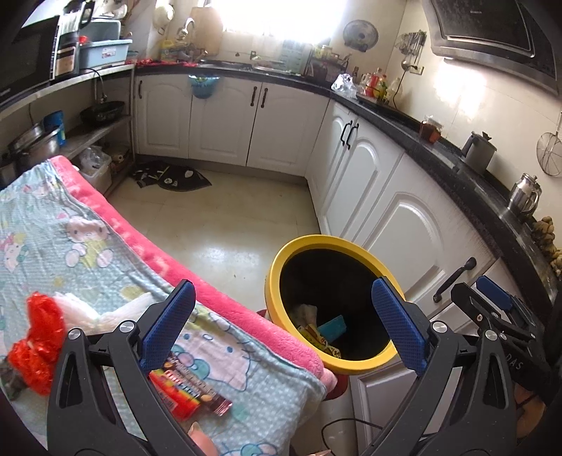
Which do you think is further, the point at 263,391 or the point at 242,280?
the point at 242,280

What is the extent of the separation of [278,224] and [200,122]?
807 millimetres

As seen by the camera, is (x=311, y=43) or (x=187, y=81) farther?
(x=311, y=43)

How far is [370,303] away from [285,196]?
109.3 cm

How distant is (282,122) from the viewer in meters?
1.233

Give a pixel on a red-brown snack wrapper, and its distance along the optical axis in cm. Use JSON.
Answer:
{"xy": [191, 395], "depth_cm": 13.5}

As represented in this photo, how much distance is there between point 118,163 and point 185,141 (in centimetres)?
47.3

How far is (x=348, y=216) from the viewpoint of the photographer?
815 millimetres

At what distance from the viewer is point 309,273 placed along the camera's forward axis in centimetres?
45.3

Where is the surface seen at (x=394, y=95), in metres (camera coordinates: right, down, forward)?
(0.798, -0.898, 1.173)

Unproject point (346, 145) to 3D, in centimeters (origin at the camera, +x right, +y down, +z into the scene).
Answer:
(29.7, -35.5, 90.7)

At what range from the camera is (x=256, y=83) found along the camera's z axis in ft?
3.456

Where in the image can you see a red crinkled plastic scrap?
(37, 346)

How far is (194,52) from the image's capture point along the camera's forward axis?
3.818ft

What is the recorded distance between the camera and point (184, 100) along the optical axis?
107.5 cm

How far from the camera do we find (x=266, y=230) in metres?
1.172

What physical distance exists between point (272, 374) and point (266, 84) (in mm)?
1299

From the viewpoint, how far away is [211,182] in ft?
4.491

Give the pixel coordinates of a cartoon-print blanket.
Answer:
(80, 253)

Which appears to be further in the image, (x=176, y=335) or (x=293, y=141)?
(x=293, y=141)
